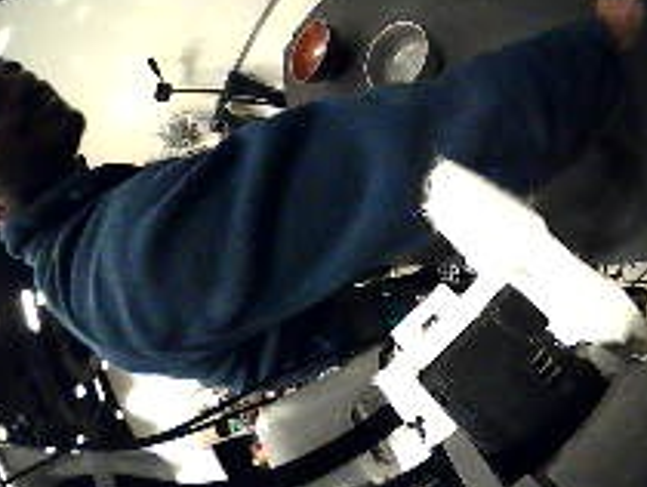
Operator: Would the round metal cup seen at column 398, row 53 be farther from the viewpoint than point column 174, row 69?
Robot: No.
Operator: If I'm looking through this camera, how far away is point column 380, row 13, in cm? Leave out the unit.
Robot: 38.8
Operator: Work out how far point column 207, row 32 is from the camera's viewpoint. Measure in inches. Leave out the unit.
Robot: 24.6
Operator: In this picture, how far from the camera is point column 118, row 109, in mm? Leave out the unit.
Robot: 917
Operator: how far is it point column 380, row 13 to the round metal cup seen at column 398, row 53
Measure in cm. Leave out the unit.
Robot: 16.1
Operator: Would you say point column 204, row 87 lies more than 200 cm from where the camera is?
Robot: No.
